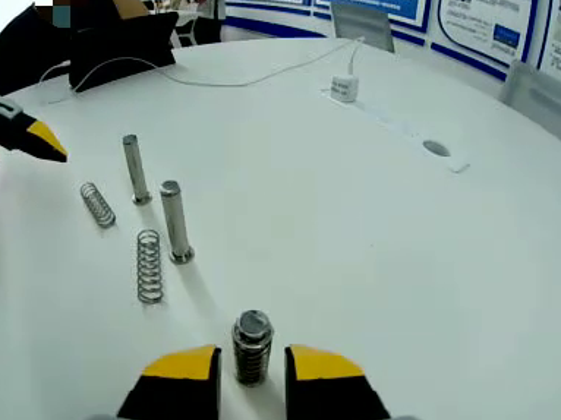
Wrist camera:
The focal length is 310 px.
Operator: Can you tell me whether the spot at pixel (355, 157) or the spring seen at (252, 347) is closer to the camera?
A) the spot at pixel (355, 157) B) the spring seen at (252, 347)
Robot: B
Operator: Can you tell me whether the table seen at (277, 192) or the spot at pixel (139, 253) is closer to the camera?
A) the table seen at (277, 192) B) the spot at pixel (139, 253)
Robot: B
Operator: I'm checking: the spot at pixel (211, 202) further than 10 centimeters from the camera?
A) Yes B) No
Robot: A
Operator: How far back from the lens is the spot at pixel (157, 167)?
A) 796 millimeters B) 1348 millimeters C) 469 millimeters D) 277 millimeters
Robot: D
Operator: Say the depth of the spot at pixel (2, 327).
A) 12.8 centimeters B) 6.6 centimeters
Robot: A
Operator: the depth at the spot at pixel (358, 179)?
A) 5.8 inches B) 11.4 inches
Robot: B
